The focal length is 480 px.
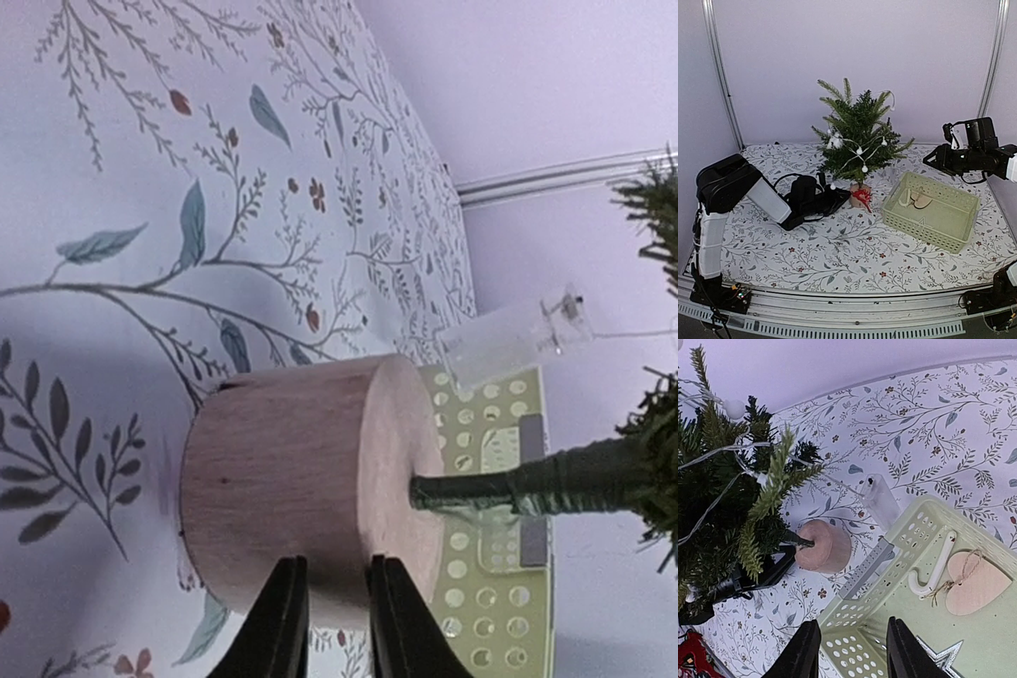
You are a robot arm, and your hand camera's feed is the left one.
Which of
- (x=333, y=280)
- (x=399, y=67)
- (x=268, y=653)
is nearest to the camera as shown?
(x=268, y=653)

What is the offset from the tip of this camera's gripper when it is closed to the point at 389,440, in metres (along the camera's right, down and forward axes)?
(0.012, -0.026, 0.018)

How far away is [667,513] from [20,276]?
143 millimetres

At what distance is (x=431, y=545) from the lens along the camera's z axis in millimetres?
132

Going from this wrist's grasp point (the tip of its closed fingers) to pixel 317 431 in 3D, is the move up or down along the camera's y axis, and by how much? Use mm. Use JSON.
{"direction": "up", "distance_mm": 30}

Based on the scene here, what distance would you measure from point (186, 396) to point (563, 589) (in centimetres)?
69.7

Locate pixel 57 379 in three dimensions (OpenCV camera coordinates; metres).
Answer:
(-0.056, 0.008, 0.084)

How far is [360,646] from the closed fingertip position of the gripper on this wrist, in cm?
13.0

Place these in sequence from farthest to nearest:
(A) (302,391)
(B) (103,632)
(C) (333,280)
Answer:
1. (C) (333,280)
2. (A) (302,391)
3. (B) (103,632)

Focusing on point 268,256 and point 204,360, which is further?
point 268,256

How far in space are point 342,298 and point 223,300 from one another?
91 mm

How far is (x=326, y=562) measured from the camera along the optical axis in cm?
9.4

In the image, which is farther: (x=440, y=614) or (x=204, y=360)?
(x=440, y=614)

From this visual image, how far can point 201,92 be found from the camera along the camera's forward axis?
13.9 cm

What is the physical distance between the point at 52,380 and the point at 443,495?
9.6cm

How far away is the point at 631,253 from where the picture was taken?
2.066 ft

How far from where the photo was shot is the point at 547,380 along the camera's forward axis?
2.156 ft

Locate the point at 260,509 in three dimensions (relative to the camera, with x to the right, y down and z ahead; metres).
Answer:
(-0.017, 0.038, 0.102)

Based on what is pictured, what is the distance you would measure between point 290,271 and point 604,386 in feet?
1.98

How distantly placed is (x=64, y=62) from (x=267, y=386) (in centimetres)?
9.7

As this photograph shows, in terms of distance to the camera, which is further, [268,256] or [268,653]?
[268,256]

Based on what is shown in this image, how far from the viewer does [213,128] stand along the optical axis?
0.14 m

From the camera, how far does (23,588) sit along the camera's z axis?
2.65 inches

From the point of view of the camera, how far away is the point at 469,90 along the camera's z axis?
0.49 metres

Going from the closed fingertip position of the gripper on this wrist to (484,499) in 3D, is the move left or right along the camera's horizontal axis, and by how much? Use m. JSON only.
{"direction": "right", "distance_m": 0.036}

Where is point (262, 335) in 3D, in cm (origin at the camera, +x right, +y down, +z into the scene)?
(-2.5, -0.1, 15.6)

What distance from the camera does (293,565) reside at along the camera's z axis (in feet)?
0.28
